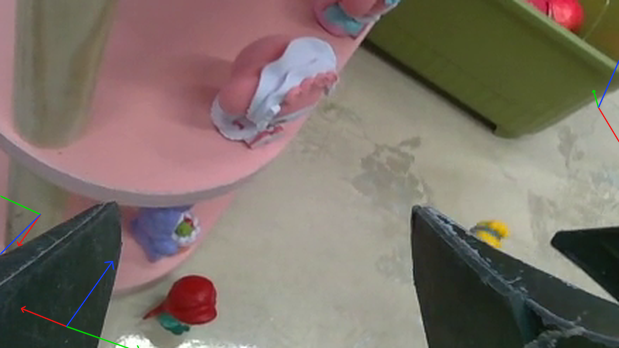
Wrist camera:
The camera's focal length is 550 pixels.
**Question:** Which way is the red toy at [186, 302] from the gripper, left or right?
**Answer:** left

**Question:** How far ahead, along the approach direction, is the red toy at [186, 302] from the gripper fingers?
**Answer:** approx. 0.076 meters

